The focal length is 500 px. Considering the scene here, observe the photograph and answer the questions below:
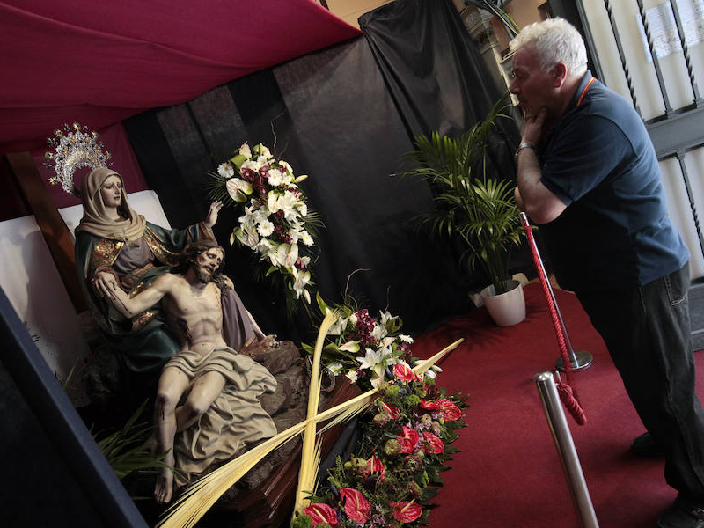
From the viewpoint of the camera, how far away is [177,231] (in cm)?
339

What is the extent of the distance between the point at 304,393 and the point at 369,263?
1.95 m

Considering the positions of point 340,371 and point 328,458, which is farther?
point 340,371

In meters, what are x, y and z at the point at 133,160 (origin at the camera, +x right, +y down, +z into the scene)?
(-1.85, -0.88, 4.25)

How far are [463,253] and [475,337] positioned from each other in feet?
2.84

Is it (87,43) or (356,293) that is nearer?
(87,43)

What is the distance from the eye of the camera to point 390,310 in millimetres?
4754

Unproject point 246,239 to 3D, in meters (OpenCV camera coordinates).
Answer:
(-0.80, -0.18, 3.81)

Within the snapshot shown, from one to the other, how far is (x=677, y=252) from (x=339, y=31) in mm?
3177

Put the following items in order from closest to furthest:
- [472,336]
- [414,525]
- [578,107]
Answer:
[578,107], [414,525], [472,336]

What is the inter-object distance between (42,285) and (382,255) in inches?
107

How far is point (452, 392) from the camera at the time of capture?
3354 mm

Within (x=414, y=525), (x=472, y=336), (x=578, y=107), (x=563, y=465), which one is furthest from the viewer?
(x=472, y=336)

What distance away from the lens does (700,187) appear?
2906 mm

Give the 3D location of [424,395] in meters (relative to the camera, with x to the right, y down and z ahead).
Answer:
(0.37, 0.67, 2.54)

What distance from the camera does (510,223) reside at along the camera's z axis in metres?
4.20

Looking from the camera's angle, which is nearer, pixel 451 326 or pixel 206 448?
pixel 206 448

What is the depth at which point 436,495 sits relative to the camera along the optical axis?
2.33 metres

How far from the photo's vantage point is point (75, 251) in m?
2.82

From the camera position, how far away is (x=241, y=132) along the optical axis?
172 inches

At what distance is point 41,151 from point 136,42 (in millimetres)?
1468

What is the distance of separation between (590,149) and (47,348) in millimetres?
2969

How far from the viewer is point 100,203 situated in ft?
9.21
